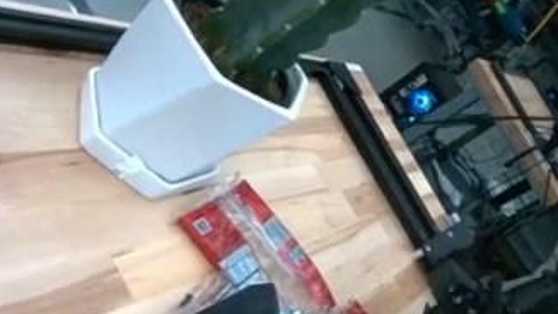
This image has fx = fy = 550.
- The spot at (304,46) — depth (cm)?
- 43.6 cm
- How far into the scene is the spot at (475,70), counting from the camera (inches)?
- 78.2 in
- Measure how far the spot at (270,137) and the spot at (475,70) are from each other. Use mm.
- 1525 mm
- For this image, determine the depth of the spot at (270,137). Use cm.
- 68.4 cm
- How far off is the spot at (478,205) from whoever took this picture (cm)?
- 282.8 cm
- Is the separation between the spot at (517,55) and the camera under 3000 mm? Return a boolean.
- False
